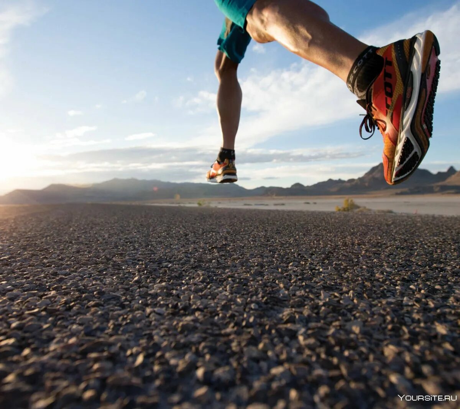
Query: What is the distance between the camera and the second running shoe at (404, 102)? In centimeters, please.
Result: Looks like 79.5 cm.
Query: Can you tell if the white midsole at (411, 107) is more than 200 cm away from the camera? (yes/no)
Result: no
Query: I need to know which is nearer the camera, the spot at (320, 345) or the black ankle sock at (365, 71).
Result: The spot at (320, 345) is nearer the lens.
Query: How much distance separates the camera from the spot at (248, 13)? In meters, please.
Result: It's 0.905 m away.
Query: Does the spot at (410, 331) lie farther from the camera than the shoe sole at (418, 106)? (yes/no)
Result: no
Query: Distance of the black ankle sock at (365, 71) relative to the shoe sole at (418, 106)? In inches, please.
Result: That's roughly 4.4 in.
